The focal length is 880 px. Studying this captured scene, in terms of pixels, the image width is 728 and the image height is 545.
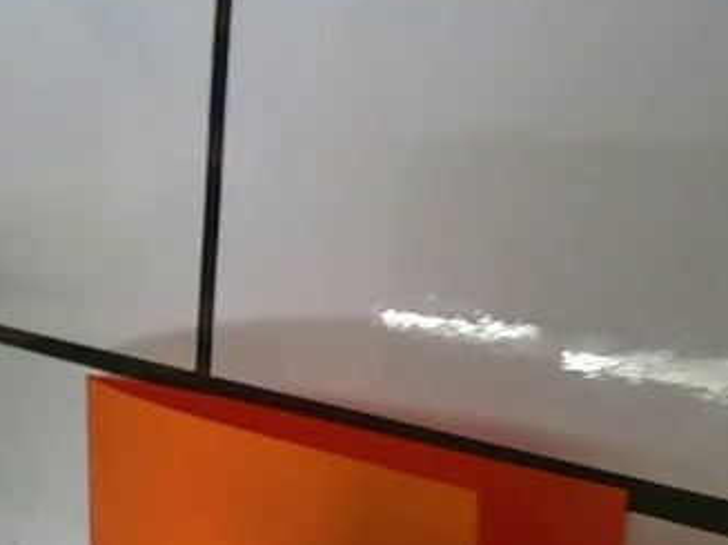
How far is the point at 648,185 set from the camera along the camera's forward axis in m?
0.096

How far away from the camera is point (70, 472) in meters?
0.164

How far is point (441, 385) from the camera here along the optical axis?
11.3 cm

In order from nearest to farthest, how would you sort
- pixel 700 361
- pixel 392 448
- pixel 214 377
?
pixel 700 361
pixel 392 448
pixel 214 377

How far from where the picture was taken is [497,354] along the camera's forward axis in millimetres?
108

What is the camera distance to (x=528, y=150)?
10.6 centimetres

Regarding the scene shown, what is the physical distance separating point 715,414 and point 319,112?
6.7 cm

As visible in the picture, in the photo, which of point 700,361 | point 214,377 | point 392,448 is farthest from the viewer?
point 214,377

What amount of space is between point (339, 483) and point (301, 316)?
2.6 cm

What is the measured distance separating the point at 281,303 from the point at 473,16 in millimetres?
48

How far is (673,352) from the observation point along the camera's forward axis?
9.4 centimetres

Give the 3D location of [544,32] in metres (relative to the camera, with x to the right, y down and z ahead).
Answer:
(0.021, -0.028, 0.105)

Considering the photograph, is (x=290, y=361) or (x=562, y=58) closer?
(x=562, y=58)

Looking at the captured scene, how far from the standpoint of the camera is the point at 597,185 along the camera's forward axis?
0.328 ft

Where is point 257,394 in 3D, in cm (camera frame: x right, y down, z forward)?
(-1.6, 1.9, 13.3)

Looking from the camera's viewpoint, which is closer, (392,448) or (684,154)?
(684,154)

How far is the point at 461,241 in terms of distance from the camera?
111 millimetres

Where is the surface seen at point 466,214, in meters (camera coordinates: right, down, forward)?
(0.013, -0.007, 0.111)

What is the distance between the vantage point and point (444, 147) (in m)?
0.113

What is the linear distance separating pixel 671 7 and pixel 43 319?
124 mm

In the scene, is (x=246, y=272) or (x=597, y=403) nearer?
(x=597, y=403)

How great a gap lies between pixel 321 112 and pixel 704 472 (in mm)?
70

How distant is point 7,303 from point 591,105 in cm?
12.5
